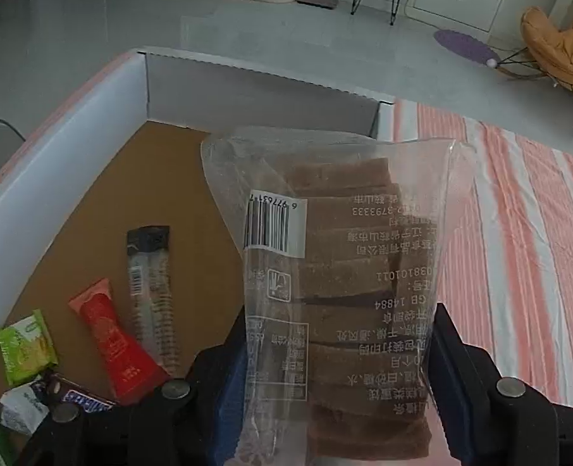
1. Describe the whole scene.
A dark gripper holds up a clear package of brown food pieces in front of an open box. Several small wrapped items lie inside the box, and a striped cloth is spread out beside it. A grey floor is visible in the background.
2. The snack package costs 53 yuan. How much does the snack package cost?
53 yuan
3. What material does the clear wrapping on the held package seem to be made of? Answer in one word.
Plastic
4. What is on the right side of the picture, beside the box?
It is a striped cloth in pinkish-orange and white.
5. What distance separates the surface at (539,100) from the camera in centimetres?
183.2 centimetres
